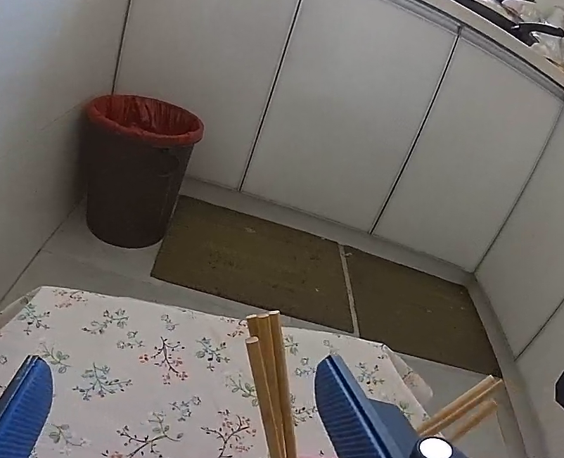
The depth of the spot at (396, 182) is 118.4 cm.
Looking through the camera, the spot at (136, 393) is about 38.6 cm away.
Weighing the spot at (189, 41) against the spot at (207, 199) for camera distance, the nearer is the spot at (189, 41).
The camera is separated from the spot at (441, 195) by 120.1 cm.
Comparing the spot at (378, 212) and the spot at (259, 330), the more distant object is the spot at (378, 212).
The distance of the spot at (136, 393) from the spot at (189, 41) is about 86.5 cm.
